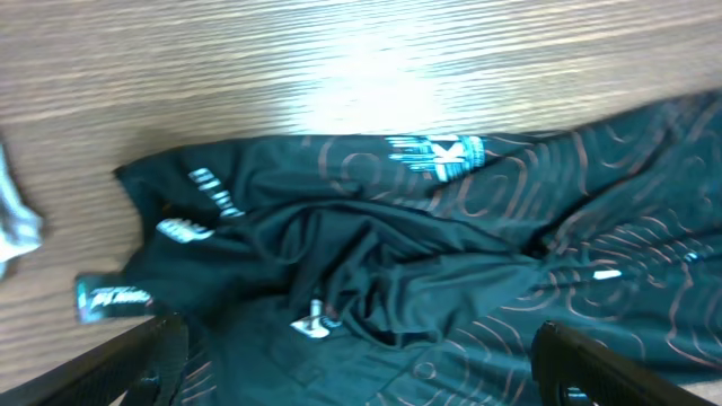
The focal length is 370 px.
find the forward offset of the cloth @ [20, 240] from the fingertips along the gripper's pointing direction
(Unit: meters)
Answer: 0.096 m
What's the fingertip-to-target distance if the target is the fabric @ [457, 238] in meters?
Answer: 0.172 m
Relative to the TCP, is the cloth @ [20, 240] off to the right? (Y/N)
Answer: N
